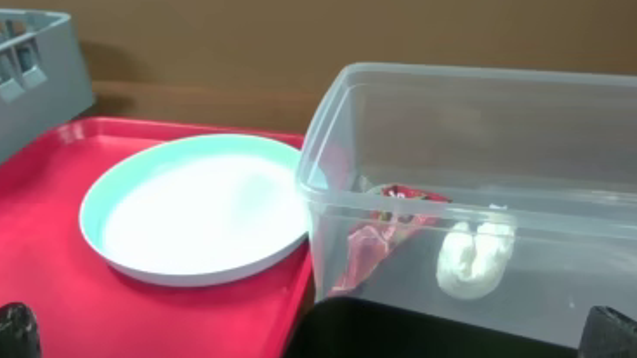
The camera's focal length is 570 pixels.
[request] What's the camera depth reading for pixel (589,338) (centimeters)?
[reply] Approximately 9.6 centimetres.
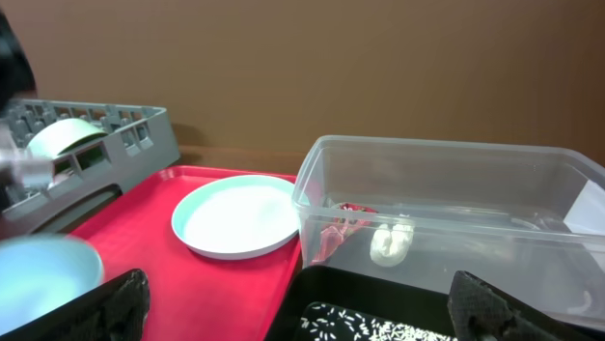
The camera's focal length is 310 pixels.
[request] What's the camera depth reading for pixel (425,170) (centimeters)?
[reply] Approximately 42.3 centimetres.
